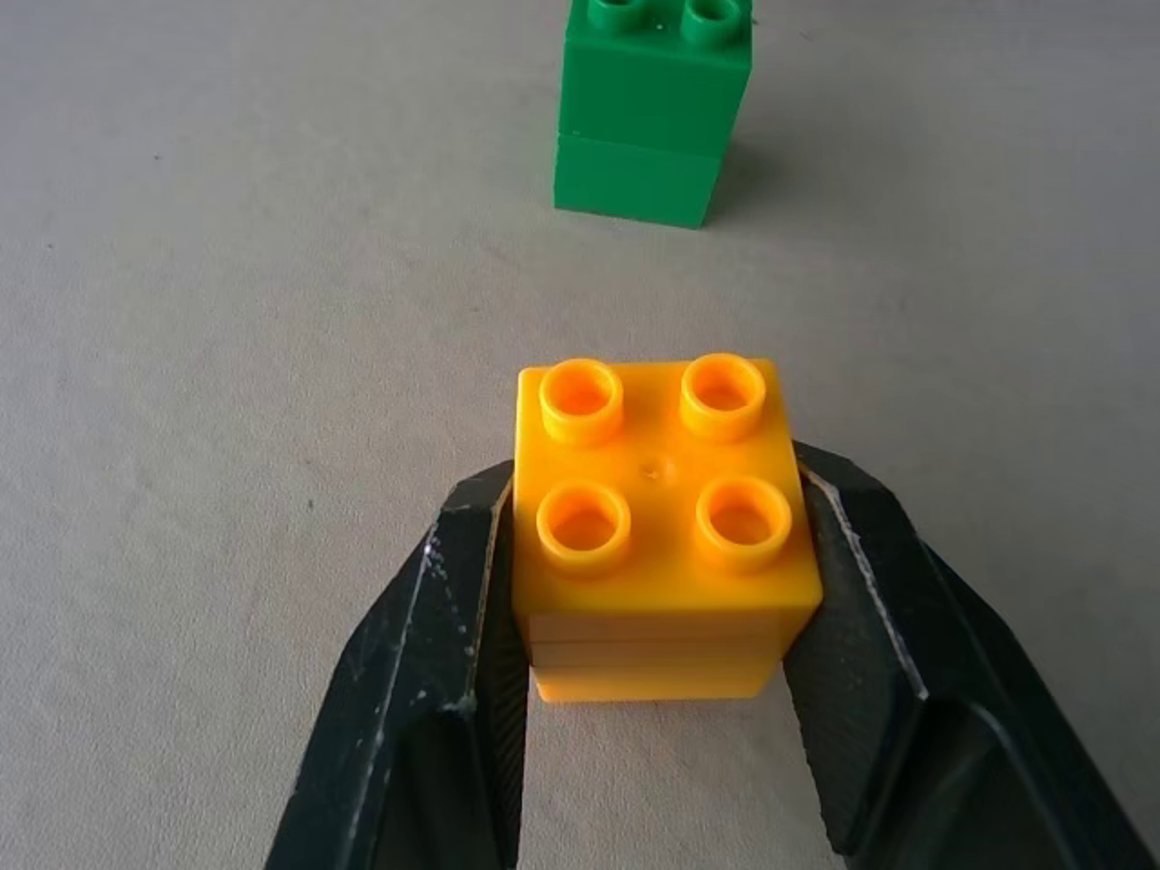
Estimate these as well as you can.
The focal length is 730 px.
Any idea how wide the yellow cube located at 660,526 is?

3 cm.

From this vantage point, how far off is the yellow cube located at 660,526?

8 cm.

